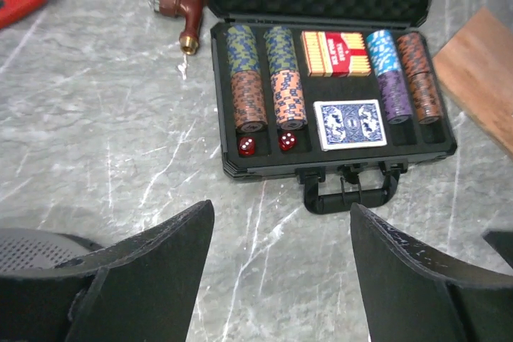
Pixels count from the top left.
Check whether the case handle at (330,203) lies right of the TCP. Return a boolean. True
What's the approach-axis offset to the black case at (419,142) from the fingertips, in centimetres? 22.5 centimetres.
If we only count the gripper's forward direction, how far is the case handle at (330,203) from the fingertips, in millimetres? 146 millimetres.
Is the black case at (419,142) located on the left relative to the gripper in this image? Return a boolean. False
